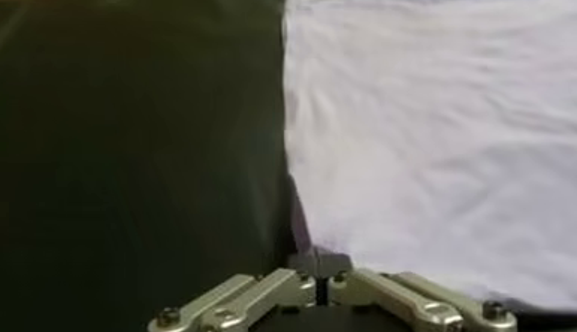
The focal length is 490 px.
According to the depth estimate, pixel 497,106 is 37.5cm from the camera.
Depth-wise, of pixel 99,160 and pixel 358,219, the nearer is pixel 358,219.
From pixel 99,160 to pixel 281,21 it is 24.8cm.
